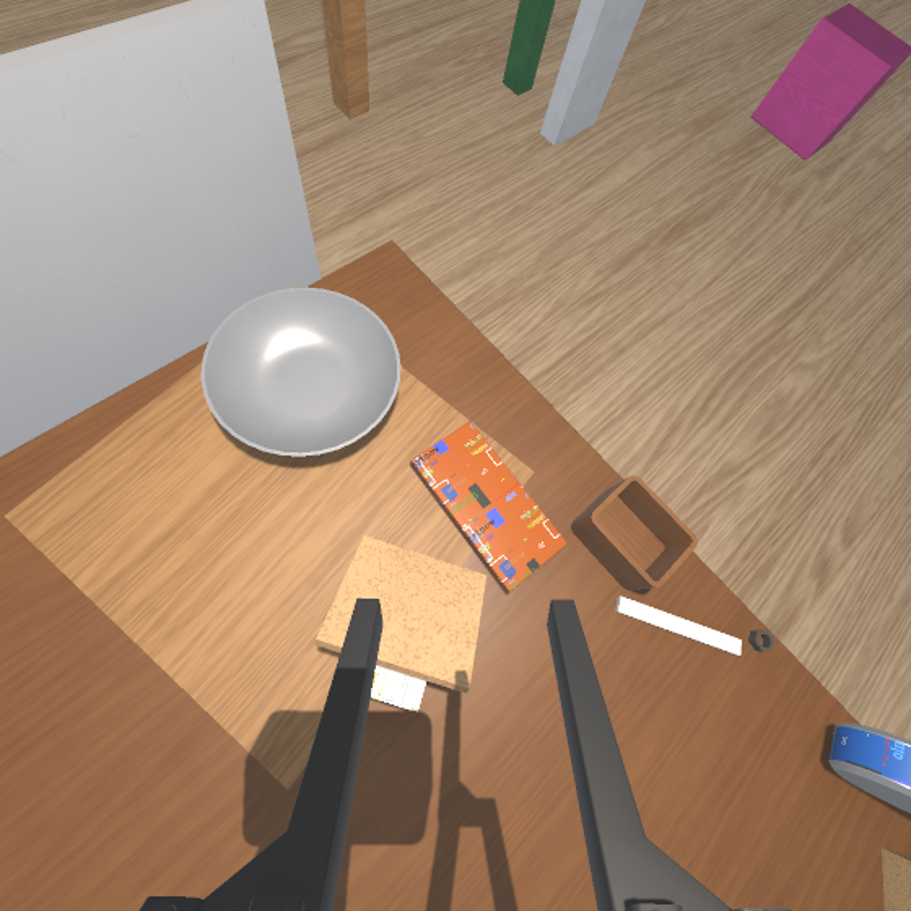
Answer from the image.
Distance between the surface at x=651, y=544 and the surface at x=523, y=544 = 0.124 m
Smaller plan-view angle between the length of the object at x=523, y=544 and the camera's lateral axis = 53 degrees
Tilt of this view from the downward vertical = 21 degrees
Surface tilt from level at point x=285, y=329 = 37 degrees
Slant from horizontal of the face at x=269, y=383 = 2 degrees
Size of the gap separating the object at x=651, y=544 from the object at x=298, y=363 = 0.187 m
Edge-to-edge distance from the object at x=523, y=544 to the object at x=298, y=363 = 0.042 m
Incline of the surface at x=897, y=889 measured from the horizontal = 90 degrees
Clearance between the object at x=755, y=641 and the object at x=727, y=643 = 0.010 m
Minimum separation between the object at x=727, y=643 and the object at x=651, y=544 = 0.008 m
